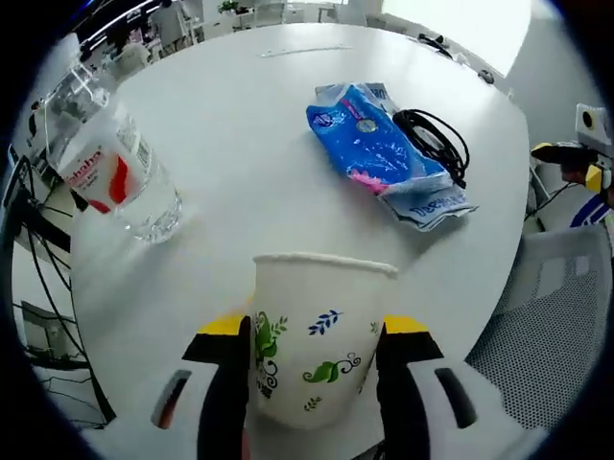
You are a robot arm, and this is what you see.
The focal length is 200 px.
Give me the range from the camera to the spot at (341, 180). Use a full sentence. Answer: The distance between the lens and the spot at (341, 180) is 0.175 meters.
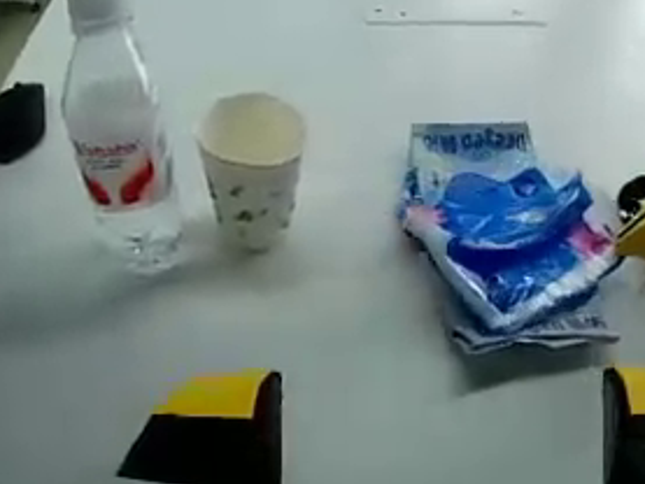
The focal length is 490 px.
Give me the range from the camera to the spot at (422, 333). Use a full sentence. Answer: The distance between the lens and the spot at (422, 333) is 0.285 meters.
